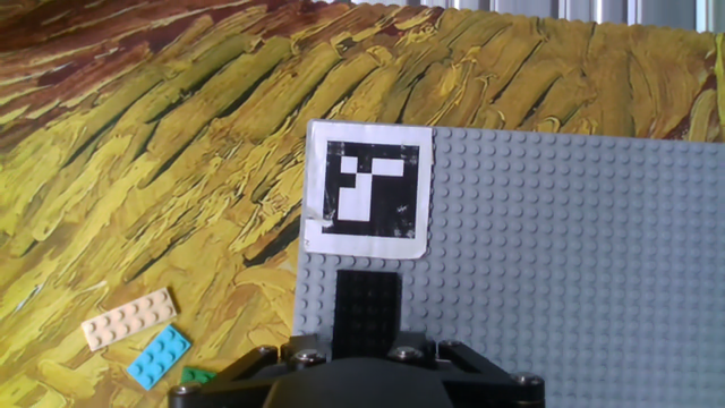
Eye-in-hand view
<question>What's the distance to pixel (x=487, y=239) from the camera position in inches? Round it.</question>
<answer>11 in</answer>
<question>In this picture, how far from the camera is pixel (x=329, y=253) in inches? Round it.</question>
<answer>11 in</answer>
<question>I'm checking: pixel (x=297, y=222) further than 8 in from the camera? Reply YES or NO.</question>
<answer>YES</answer>
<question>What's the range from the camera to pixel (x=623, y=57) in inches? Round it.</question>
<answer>11 in</answer>
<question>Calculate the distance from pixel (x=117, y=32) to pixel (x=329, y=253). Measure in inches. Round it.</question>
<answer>7 in</answer>
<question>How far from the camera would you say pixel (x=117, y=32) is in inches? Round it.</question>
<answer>11 in</answer>
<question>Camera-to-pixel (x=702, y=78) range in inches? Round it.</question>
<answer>11 in</answer>
